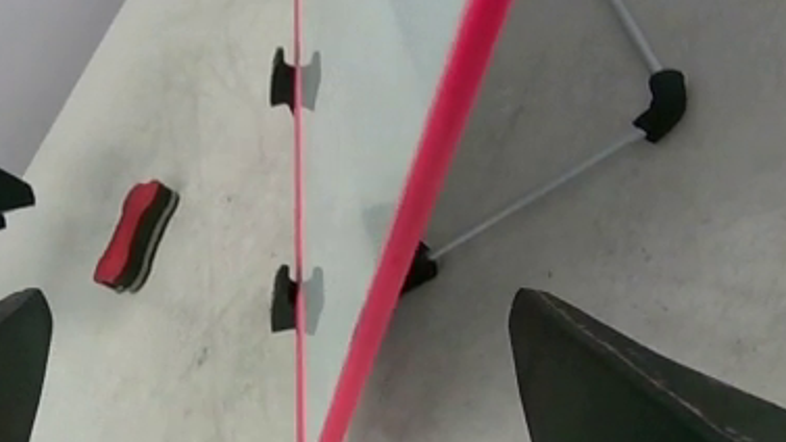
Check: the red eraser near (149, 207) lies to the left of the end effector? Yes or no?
yes
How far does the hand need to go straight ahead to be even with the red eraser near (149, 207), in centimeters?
24.8 cm
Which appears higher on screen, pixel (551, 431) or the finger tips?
the finger tips
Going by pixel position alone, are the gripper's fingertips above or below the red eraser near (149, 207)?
below
